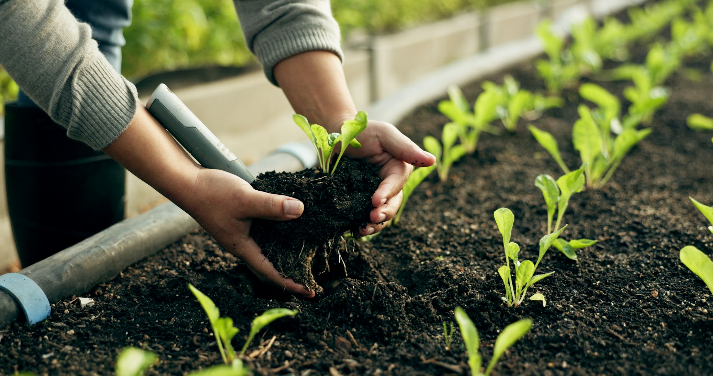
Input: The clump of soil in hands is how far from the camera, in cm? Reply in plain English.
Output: The clump of soil in hands lies at roughly 67.2 centimeters from the camera.
